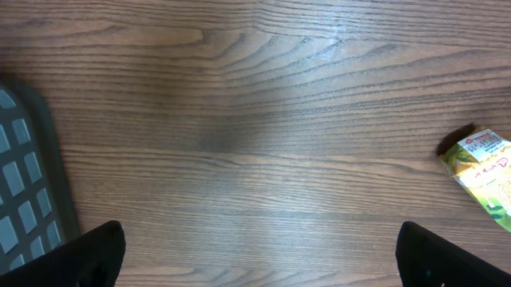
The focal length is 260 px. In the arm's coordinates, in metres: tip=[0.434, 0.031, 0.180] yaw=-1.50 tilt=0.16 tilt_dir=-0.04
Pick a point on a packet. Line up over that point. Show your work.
Packet: pixel (474, 148)
Going straight down, the gripper lands at: (252, 123)
Error right in the image ≈ 0.214 m
Error up in the image ≈ -0.014 m
Image right, in the arm's axes = (cos(yaw), sin(yaw)) = (cos(-1.50), sin(-1.50)) = (0.071, -0.997)
Image up, in the arm's axes = (-sin(yaw), cos(yaw)) = (0.997, 0.071)
Move = error right × image right + error up × image up = 0.214 × (0.071, -0.997) + (-0.014) × (0.997, 0.071) = (0.001, -0.214) m
Goal = tip + move = (0.434, 0.031) + (0.001, -0.214) = (0.435, -0.183) m
Length of the move = √(0.001² + (-0.214)²) = 0.214 m
Lined up already (within 0.02 m)? 0.214 ≥ 0.02, so no
